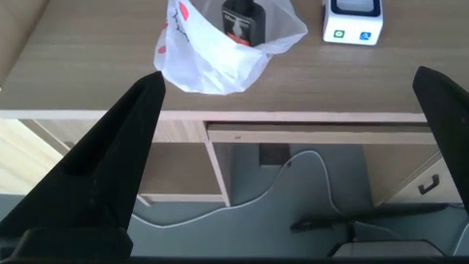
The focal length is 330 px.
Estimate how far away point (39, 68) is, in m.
0.558
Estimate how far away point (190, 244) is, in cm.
105.9
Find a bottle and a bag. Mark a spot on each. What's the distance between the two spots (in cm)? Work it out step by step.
Bottle: pixel (243, 13), depth ≈ 48.8 cm
Bag: pixel (211, 65), depth ≈ 47.1 cm
Offset in the image plane ≈ 9.1 cm
Depth offset = 48.8 − 47.1 = 1.7 cm
Total distance = √(offset in the image plane² + depth offset²) = √(9.1² + 1.7²) = 9.3 cm
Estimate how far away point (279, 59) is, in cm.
57.3
